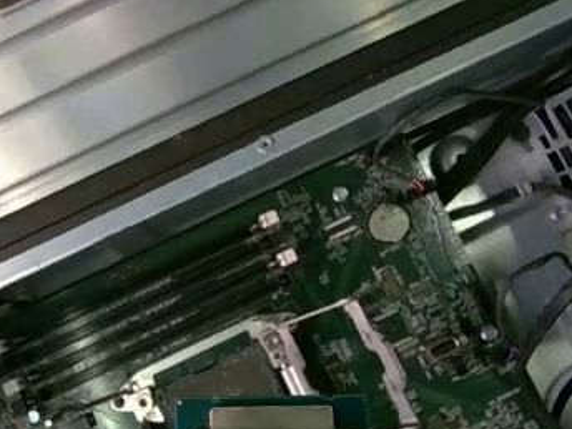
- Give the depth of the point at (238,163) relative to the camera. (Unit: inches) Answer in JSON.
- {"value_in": 7}
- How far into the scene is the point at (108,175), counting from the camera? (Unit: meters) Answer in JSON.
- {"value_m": 0.19}
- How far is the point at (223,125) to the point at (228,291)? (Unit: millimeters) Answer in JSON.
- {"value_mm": 155}
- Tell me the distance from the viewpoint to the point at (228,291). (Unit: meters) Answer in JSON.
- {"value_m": 0.33}
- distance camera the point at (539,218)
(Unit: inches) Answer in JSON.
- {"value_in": 14}
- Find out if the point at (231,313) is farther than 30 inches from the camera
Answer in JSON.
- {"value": false}
